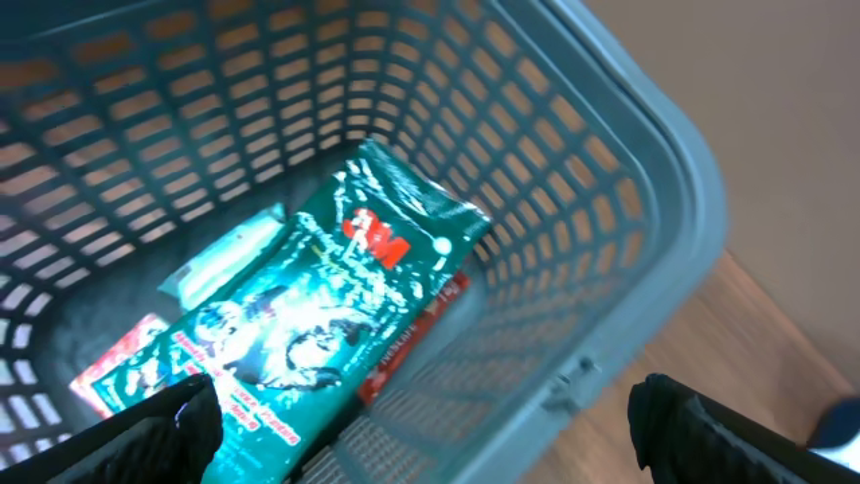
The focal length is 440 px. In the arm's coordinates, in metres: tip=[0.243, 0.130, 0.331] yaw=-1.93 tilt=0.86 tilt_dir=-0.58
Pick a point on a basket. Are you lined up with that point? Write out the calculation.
Basket: pixel (673, 175)
Where the gripper would land, going straight down: (343, 410)
Gap right in the image ≈ 0.168 m
Gap up in the image ≈ 0.129 m
Image right, in the arm's axes = (cos(yaw), sin(yaw)) = (cos(-1.93), sin(-1.93)) = (-0.352, -0.936)
Image up, in the arm's axes = (-sin(yaw), cos(yaw)) = (0.936, -0.352)
Move = gap right * image right + gap up * image up = 0.168 * (-0.352, -0.936) + 0.129 * (0.936, -0.352) = (0.062, -0.203) m
Target = tip + move = (0.243, 0.130) + (0.062, -0.203) = (0.305, -0.073) m
Length of the move = sqrt(0.062^2 + (-0.203)^2) = 0.212 m
Lined up (within 0.02 m)? 0.212 >= 0.02, so no
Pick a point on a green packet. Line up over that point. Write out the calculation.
Green packet: pixel (336, 296)
Where the gripper would land, going straight down: (343, 410)
Gap right in the image ≈ -0.012 m
Gap up in the image ≈ 0.085 m
Image right, in the arm's axes = (cos(yaw), sin(yaw)) = (cos(-1.93), sin(-1.93)) = (-0.352, -0.936)
Image up, in the arm's axes = (-sin(yaw), cos(yaw)) = (0.936, -0.352)
Move = gap right * image right + gap up * image up = -0.012 * (-0.352, -0.936) + 0.085 * (0.936, -0.352) = (0.084, -0.019) m
Target = tip + move = (0.243, 0.130) + (0.084, -0.019) = (0.327, 0.111) m
Length of the move = sqrt(0.084^2 + (-0.019)^2) = 0.086 m
Lined up before the move (within 0.02 m)? 0.086 >= 0.02, so no
